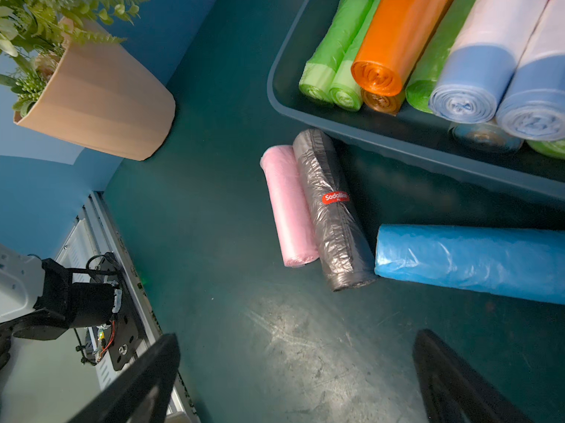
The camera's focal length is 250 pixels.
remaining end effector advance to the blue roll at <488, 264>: 0.073 m
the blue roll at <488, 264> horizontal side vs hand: right
